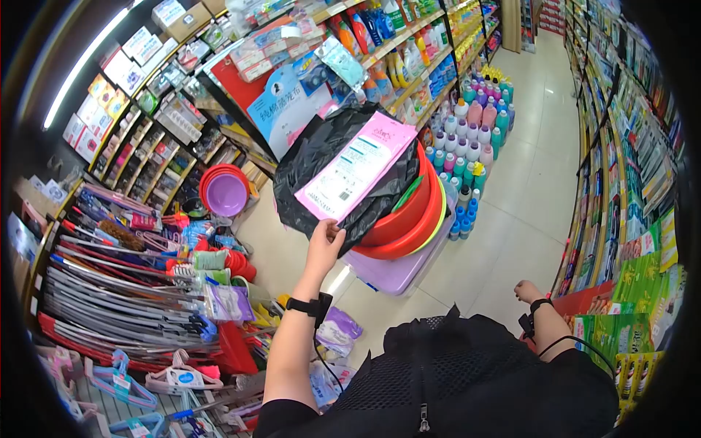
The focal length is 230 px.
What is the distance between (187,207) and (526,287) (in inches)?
113.45

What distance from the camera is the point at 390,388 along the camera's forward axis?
0.218m

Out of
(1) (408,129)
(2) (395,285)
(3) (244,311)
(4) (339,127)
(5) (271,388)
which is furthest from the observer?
(3) (244,311)

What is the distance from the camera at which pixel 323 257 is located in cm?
43.3

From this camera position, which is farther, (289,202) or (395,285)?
(395,285)

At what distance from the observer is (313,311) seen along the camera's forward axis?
41.6 centimetres

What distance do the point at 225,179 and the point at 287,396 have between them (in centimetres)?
234.5

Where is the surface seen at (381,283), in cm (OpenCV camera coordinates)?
(14.5, 31.2, 100.5)

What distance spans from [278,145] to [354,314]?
122.7 centimetres

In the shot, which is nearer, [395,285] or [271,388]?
[271,388]

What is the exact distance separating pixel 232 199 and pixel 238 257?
0.722 m

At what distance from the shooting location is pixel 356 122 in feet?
2.392

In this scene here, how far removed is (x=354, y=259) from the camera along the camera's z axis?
42.17 inches

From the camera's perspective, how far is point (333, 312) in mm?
1430

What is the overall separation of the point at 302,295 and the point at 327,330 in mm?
1129

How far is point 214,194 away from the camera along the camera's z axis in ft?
6.976

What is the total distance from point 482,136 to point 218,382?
217.8 centimetres

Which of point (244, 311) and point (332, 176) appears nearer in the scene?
point (332, 176)

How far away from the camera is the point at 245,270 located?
176.9cm

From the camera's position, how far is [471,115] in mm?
1431

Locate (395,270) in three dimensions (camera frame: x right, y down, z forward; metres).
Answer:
(0.205, 0.249, 0.983)

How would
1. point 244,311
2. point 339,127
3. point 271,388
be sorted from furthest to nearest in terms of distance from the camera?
point 244,311 > point 339,127 > point 271,388

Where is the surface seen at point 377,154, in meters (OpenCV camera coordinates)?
(0.082, -0.182, 0.649)
